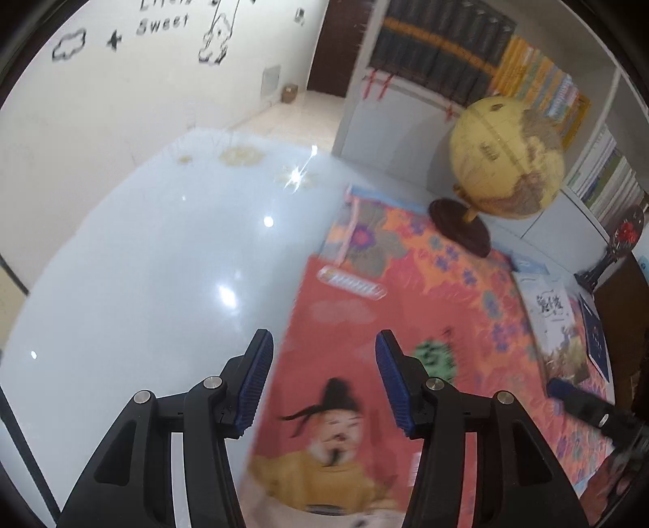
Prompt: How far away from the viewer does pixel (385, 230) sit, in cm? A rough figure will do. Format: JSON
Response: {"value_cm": 32}

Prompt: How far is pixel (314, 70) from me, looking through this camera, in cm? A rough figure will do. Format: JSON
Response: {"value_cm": 316}

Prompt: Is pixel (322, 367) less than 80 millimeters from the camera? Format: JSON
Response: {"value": false}

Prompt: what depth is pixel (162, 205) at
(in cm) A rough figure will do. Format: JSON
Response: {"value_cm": 28}

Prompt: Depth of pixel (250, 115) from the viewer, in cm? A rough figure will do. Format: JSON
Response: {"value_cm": 223}

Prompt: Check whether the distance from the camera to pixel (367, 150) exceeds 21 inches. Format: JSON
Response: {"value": false}

